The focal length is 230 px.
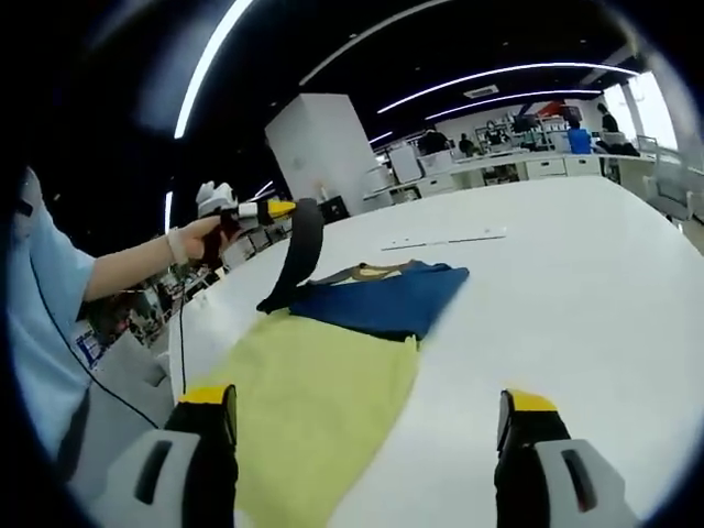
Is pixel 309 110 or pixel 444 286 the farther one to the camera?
pixel 309 110

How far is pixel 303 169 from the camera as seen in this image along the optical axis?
294.0cm

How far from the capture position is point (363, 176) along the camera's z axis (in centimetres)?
300.6

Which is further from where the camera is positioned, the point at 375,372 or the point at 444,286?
the point at 444,286

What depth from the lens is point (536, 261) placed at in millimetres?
267

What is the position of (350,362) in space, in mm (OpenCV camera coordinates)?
(-15, 90, 245)

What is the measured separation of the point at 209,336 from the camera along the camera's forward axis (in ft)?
1.675

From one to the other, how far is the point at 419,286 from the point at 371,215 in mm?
836

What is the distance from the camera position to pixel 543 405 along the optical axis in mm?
66

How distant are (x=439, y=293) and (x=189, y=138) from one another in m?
3.982

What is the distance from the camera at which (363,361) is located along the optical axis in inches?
9.41

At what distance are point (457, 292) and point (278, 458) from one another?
0.922 feet

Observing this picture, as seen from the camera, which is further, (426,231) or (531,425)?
(426,231)

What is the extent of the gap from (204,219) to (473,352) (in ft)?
1.378

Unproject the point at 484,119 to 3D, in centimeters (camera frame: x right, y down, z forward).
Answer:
(305.5, -408.0, 421.6)

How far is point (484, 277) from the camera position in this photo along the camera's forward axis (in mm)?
293

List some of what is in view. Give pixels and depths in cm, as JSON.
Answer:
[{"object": "garment", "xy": [330, 363], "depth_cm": 25.3}]

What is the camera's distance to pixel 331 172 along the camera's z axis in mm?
2674
